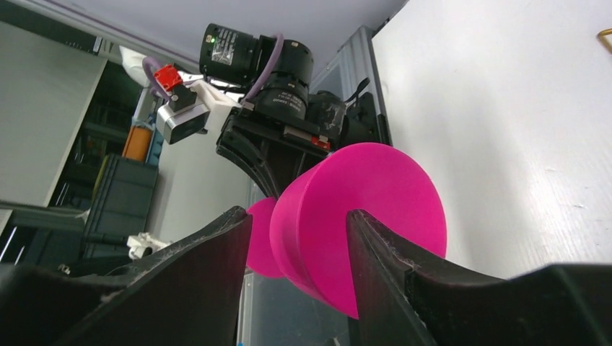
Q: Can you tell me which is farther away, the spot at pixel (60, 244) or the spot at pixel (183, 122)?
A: spot at pixel (60, 244)
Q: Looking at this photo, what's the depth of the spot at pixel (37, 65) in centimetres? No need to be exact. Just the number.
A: 233
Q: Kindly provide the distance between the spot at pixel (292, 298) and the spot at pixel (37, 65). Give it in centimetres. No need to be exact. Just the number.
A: 280
